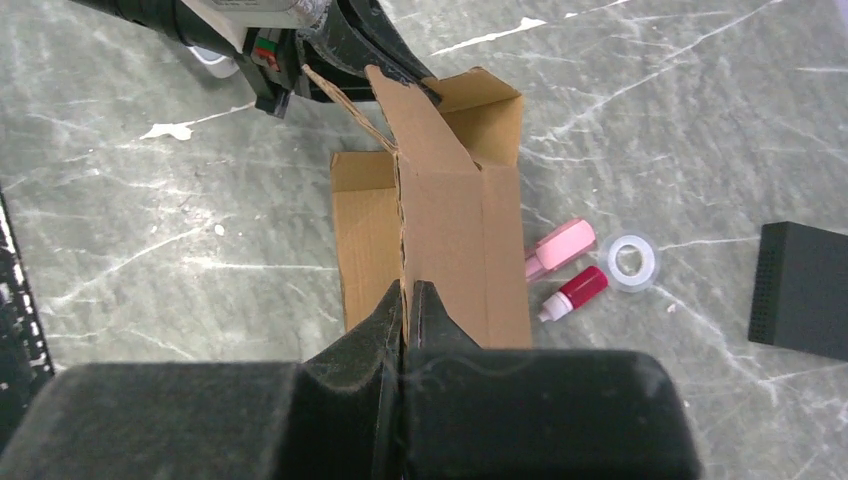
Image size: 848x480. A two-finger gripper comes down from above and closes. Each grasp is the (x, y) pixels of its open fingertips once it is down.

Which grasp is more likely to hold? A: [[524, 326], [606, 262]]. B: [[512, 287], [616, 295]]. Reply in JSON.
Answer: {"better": "A", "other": "slips"}

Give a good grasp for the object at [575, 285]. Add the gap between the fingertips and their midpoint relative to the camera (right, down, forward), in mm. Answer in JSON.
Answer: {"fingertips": [[527, 327], [607, 267]], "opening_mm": 81, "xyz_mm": [107, 46, 338]}

